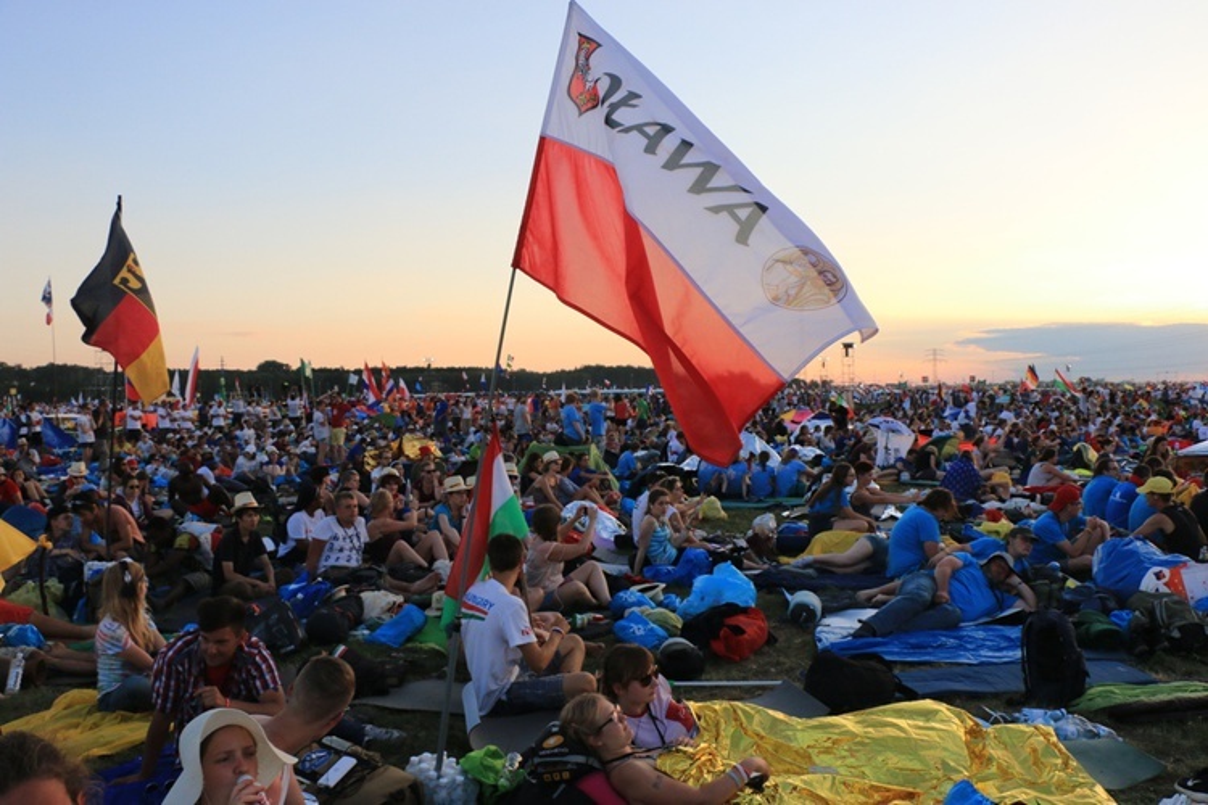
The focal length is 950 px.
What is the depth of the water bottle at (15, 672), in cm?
634.0
